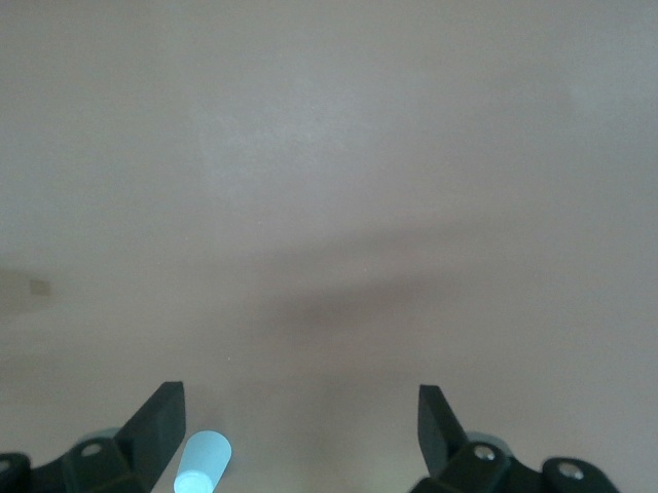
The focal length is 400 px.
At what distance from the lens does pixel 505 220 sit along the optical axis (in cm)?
60.1

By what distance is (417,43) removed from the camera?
55.5cm

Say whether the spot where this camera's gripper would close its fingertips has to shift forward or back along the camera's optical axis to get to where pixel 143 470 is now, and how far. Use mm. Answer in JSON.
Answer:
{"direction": "back", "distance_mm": 48}

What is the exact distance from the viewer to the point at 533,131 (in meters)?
0.580

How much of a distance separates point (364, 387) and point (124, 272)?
0.413 m

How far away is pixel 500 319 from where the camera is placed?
0.628 meters

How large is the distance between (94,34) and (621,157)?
0.777 meters

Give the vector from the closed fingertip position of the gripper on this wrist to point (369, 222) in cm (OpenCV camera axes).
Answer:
(6.7, -9.8, 43.2)

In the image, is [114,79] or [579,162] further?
[579,162]

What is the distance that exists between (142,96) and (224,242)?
236mm

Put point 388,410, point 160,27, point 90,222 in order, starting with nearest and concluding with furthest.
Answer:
point 160,27
point 90,222
point 388,410

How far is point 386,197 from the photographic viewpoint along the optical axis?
590 millimetres

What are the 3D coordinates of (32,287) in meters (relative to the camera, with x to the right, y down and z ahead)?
(-0.454, 0.059, 0.597)

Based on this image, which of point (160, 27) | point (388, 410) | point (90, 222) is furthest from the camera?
point (388, 410)

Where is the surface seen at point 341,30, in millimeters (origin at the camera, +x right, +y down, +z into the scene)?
(14, -303, 549)

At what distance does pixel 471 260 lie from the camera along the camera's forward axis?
0.610 metres

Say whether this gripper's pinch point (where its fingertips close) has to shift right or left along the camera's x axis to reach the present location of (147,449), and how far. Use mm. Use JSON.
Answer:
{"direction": "left", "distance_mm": 45}

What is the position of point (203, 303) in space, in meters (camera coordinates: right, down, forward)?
(-0.197, 0.085, 0.609)

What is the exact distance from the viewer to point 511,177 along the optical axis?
0.590 meters

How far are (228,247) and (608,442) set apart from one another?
71.3 cm

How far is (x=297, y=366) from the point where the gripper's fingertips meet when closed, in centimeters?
48.6

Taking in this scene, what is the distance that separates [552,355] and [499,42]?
0.489m

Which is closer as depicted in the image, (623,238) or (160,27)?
(160,27)

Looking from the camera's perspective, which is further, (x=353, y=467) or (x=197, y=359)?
(x=353, y=467)

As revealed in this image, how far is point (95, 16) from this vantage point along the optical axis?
0.536 meters

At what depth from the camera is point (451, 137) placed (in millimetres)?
578

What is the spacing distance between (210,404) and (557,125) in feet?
2.245
